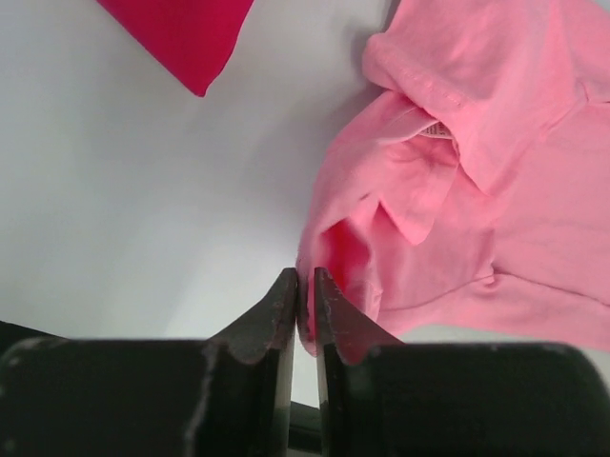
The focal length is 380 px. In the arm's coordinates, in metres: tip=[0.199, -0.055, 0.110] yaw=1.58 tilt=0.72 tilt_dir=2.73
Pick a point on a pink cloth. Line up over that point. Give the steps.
Pink cloth: at (477, 228)
Going straight down, the gripper lands at: (297, 270)
Gap right in the image: about 0.184 m
Gap up in the image: about -0.020 m, ignoring height (the point only appears above the landing spot because of the viewpoint)
Image right, in the arm's axes = (cos(yaw), sin(yaw)) = (cos(1.58), sin(1.58)) = (-0.009, 1.000)
Image up, in the arm's axes = (-sin(yaw), cos(yaw)) = (-1.000, -0.009)
Move = gap right * image right + gap up * image up = 0.184 * (-0.009, 1.000) + (-0.020) * (-1.000, -0.009) = (0.018, 0.184) m
Goal = tip + move = (0.199, -0.055) + (0.018, 0.184) = (0.217, 0.129) m
Distance to move = sqrt(0.018^2 + 0.184^2) = 0.185 m
Lined up already (within 0.02 m)? 0.185 >= 0.02, so no
